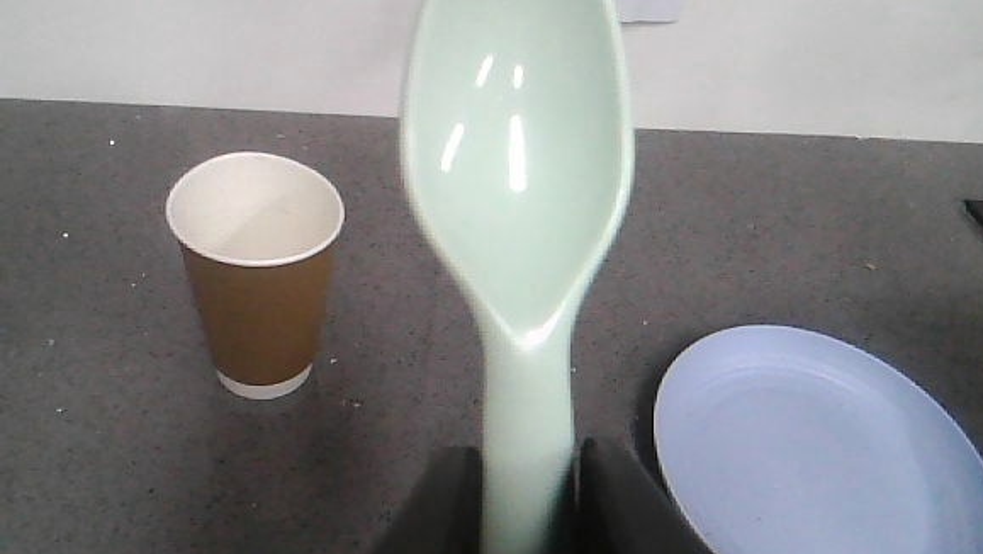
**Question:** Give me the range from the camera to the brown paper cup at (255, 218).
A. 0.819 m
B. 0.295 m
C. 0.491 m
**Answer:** C

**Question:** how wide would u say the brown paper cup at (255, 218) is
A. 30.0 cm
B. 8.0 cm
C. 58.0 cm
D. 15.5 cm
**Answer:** B

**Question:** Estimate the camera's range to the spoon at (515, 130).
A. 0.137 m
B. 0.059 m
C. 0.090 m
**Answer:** A

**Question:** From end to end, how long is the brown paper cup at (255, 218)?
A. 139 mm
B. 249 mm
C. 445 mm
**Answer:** A

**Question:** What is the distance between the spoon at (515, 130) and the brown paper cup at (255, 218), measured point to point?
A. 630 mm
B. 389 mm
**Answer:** B

